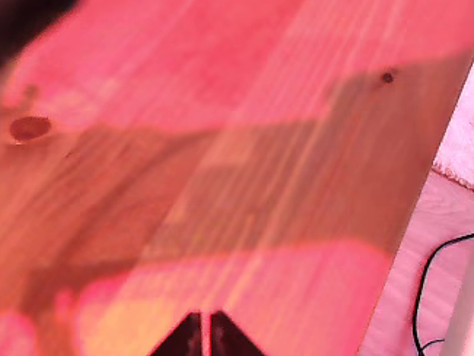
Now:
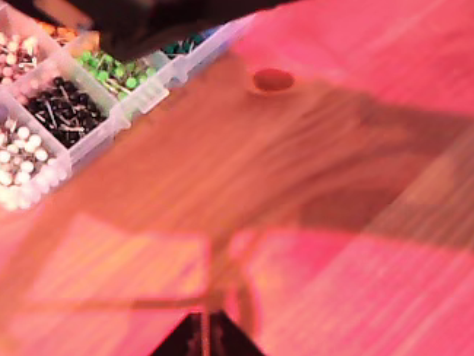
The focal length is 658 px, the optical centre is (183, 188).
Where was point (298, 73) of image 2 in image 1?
[53, 116]
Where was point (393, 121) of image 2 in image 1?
[151, 143]
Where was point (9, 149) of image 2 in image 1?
out of view
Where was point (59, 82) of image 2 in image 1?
out of view
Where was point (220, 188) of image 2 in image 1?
out of view
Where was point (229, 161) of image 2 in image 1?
[0, 218]
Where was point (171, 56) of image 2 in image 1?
out of view
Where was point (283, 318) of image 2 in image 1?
out of view
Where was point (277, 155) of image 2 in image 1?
[48, 200]
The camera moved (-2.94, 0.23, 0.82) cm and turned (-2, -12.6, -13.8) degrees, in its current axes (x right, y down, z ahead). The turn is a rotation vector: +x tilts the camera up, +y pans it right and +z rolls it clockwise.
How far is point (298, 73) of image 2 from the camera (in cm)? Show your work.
In image 1: (53, 116)
Lens distortion: small
Corrected for the turn = (53, 116) rotated by (2, 12.6, 13.8) degrees = (221, 83)
Disparity in x = 221 - 298 = -77 px
Pixels from centre = 221 - 183 = 38 px
Depth = (focal length × move right - pixels from centre × move ahead) / disparity = (658 × (-2.94) - 38 × 0.82) / (-77) = (-1934.52 - 31.16) / (-77) = -1965.68 / (-77) = 25.5 cm
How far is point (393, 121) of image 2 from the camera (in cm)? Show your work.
In image 1: (151, 143)
Lens distortion: small
Corrected for the turn = (151, 143) rotated by (2, 12.6, 13.8) degrees = (310, 130)
Disparity in x = 310 - 393 = -83 px
Pixels from centre = 310 - 183 = 127 px
Depth = (focal length × move right - pixels from centre × move ahead) / disparity = (658 × (-2.94) - 127 × 0.82) / (-83) = (-1934.52 - 104.14) / (-83) = -2038.66 / (-83) = 24.6 cm
